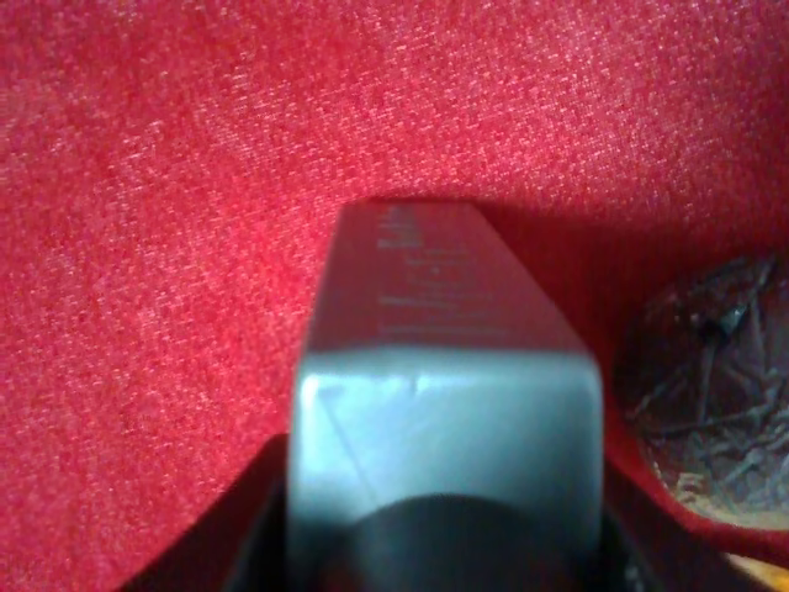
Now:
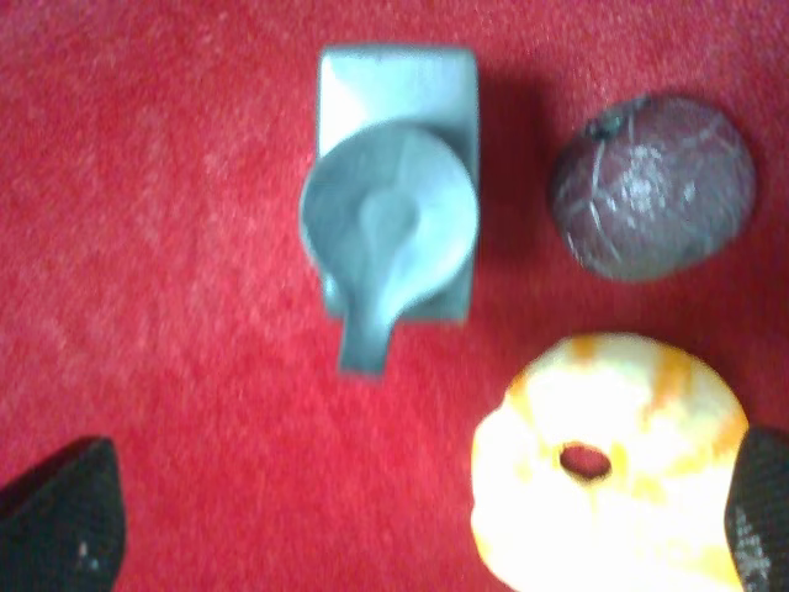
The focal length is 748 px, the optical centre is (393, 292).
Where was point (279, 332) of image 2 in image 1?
hidden
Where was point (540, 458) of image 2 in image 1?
out of view
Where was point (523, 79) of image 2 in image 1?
[577, 207]
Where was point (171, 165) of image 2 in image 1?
[90, 320]
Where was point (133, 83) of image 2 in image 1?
[34, 212]
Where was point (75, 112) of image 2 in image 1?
out of view
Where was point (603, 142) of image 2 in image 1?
[713, 343]
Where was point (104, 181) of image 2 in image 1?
out of view
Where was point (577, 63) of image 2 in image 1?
[655, 186]
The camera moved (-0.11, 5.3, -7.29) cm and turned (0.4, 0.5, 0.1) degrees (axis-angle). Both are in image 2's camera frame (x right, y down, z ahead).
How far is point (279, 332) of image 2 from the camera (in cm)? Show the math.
In image 1: hidden, so can't triangulate
Estimated depth ≈ 28.0 cm
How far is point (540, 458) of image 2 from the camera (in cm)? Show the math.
In image 1: out of view, so can't triangulate
Estimated depth ≈ 27.9 cm
